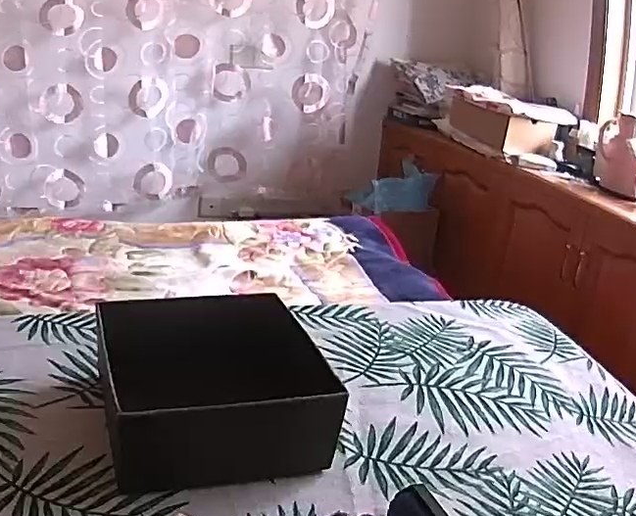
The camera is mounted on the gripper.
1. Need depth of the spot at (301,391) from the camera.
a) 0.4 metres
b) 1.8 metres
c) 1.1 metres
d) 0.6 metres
a) 0.4 metres
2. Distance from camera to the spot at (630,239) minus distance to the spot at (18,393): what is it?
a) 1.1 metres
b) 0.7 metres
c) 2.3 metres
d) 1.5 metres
a) 1.1 metres
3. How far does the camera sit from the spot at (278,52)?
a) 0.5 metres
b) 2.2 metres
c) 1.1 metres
b) 2.2 metres
